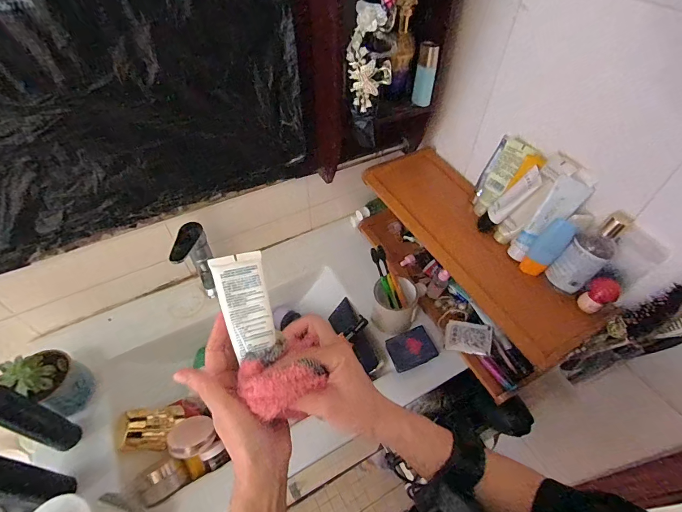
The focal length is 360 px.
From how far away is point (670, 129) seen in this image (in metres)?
0.452

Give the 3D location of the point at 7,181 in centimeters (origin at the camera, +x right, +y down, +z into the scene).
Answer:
(-46.1, -10.3, 49.3)

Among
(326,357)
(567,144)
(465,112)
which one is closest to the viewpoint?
(326,357)

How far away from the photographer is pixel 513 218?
1.986 feet

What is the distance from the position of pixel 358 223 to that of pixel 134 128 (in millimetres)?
503

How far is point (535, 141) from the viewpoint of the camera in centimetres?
62.7

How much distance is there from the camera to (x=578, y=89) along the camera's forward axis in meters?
0.524

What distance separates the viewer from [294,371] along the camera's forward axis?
311 millimetres

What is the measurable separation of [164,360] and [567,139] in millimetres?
818

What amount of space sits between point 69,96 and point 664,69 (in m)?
0.728

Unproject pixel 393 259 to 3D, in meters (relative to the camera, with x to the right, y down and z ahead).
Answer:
(0.121, 0.009, 0.816)

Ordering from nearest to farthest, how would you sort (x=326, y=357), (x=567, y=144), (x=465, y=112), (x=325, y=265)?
(x=326, y=357)
(x=567, y=144)
(x=465, y=112)
(x=325, y=265)

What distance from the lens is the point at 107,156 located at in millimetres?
535

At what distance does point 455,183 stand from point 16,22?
701mm

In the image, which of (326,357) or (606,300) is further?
(606,300)

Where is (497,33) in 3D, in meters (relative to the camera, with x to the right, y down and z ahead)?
(0.251, -0.357, 0.572)

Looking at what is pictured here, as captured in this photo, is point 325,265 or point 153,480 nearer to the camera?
point 153,480

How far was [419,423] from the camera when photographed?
0.341m

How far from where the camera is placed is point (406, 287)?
701 millimetres

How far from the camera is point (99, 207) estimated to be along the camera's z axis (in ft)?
1.890

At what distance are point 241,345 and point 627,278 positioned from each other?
1.775ft

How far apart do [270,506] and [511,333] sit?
16.29 inches

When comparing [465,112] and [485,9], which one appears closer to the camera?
[485,9]
